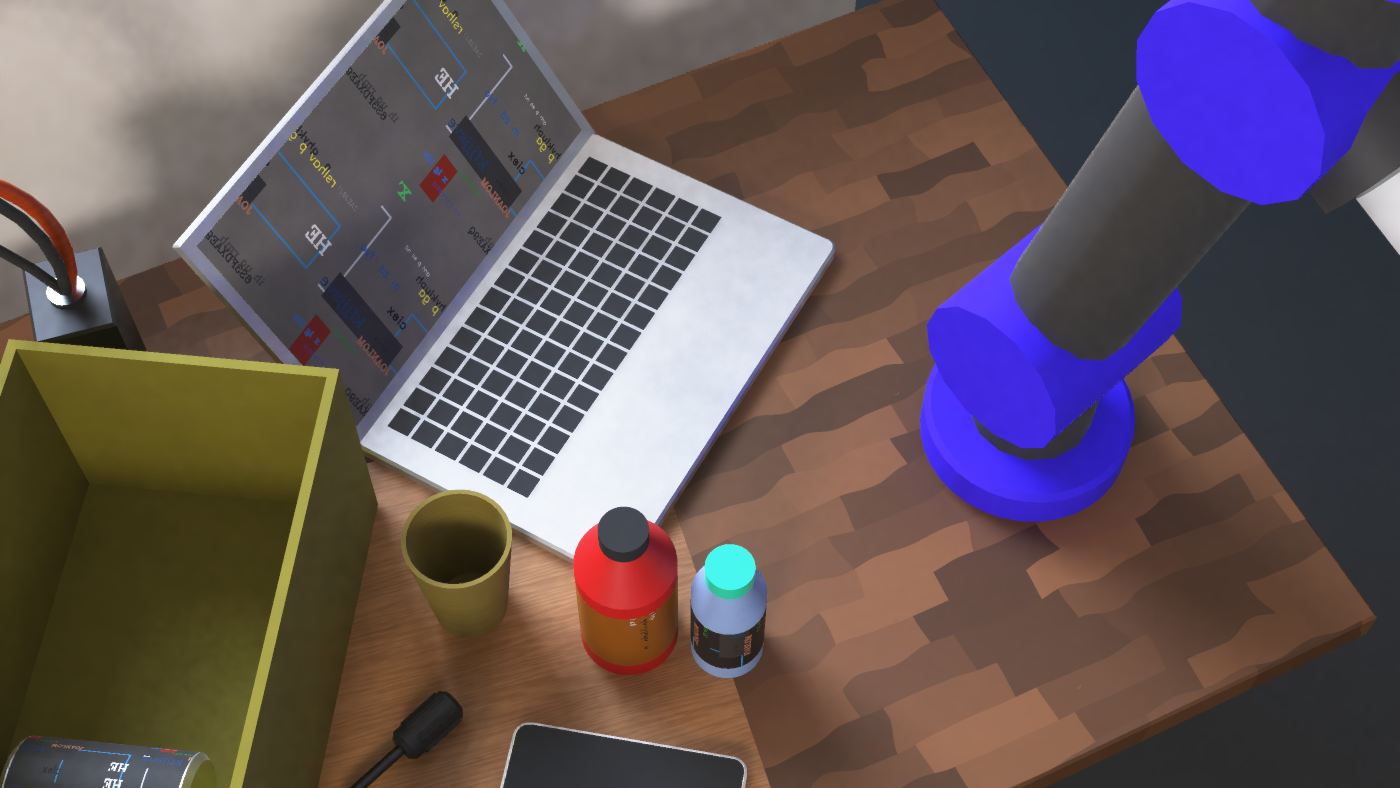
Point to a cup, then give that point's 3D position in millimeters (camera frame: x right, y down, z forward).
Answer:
(459,555), at (-154, 103, 1263)

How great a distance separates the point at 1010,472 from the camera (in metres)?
1.29

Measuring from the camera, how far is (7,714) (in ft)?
3.97

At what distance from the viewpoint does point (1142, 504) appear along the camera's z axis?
1314 millimetres

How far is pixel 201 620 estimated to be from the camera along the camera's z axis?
49.75 inches

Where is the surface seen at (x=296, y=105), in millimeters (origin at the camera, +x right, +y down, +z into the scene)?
(-261, -186, 1274)

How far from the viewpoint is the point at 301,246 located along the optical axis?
127.8 centimetres

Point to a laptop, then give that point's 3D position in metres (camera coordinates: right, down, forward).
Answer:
(500, 274), at (-0.141, -0.084, 1.393)

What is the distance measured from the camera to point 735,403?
1.34m

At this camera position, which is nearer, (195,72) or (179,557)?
(179,557)

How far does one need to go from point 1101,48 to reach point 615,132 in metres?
1.25

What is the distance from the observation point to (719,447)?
4.380ft

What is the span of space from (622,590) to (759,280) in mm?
316

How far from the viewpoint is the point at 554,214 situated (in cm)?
141.9

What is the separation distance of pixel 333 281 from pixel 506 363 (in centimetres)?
13.3

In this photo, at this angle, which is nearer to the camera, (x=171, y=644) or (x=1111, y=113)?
(x=171, y=644)

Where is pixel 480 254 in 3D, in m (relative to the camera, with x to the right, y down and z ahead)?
(-0.155, -0.098, 1.387)

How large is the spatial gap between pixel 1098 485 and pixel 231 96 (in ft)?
2.29

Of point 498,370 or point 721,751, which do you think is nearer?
point 721,751
